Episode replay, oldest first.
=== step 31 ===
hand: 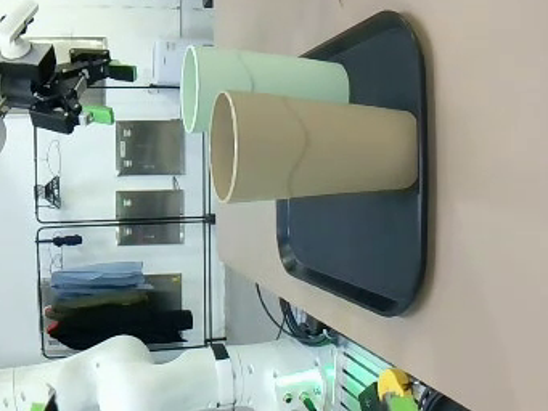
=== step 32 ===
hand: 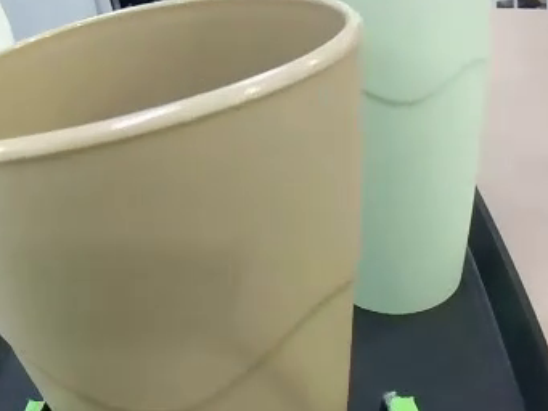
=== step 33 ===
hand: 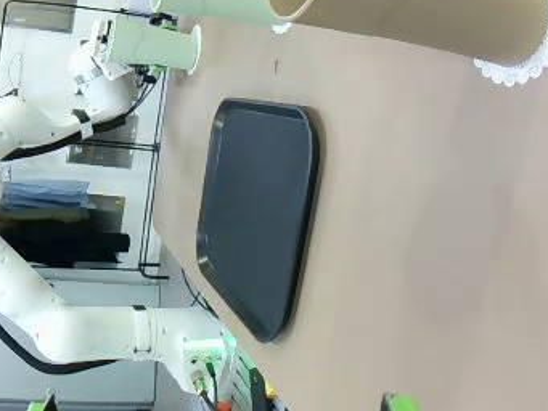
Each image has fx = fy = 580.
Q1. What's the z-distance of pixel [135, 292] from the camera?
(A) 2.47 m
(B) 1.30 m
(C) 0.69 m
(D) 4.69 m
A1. (D) 4.69 m

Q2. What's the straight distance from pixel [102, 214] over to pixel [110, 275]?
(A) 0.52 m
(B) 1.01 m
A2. (A) 0.52 m

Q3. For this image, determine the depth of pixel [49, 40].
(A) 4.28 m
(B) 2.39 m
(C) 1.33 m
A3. (A) 4.28 m

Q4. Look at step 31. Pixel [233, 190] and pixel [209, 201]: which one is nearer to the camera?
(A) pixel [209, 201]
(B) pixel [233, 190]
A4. (B) pixel [233, 190]

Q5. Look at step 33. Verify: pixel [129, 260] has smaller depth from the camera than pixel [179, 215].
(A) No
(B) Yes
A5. (A) No

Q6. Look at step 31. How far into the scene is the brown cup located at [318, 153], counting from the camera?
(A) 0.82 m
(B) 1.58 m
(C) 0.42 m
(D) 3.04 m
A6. (C) 0.42 m

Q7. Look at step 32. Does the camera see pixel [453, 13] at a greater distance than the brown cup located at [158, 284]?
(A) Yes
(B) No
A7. (A) Yes

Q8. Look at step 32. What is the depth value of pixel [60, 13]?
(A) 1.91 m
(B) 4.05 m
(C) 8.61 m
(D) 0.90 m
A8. (B) 4.05 m

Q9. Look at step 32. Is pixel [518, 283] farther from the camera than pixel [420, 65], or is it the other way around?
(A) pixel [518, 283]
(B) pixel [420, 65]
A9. (A) pixel [518, 283]

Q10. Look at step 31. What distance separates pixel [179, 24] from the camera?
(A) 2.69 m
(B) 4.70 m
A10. (B) 4.70 m

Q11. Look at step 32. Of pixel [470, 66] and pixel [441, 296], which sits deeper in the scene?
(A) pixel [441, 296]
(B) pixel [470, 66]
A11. (A) pixel [441, 296]

